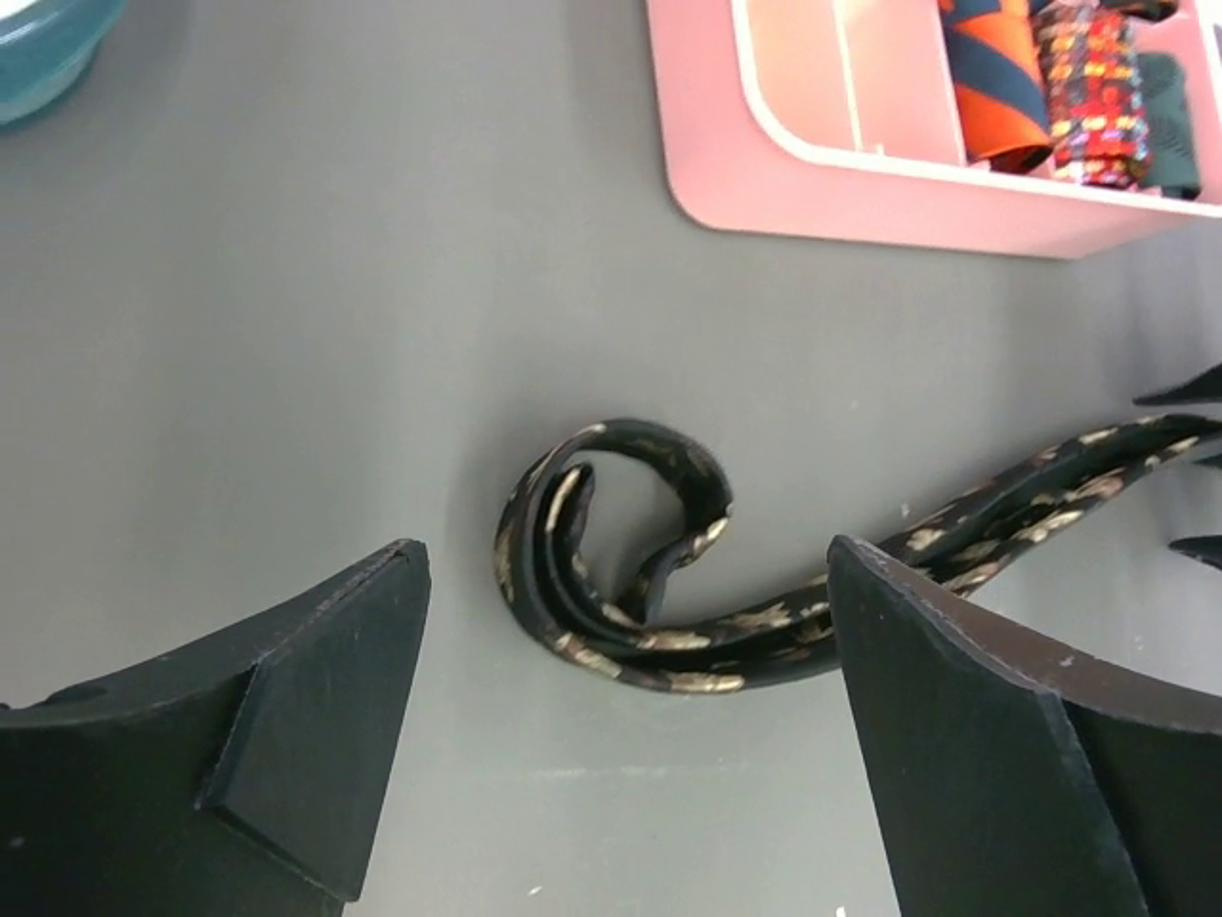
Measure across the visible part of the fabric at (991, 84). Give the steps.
Actual size ~ 3.6 cm
Edge pixels: (956, 91), (1038, 75)
Size in pixels = sqrt((1038 - 956)**2 + (91 - 75)**2) = 84 px
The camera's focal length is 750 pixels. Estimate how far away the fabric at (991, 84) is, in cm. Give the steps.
Distance from the camera = focal length * actual size / size in pixels = 750 * 3.6 / 84 = 32.1 cm
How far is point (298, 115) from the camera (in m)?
0.283
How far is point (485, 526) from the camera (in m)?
0.288
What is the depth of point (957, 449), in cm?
39.0
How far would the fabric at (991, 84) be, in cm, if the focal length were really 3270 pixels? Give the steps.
Distance from the camera = focal length * actual size / size in pixels = 3270 * 3.6 / 84 = 140.1 cm
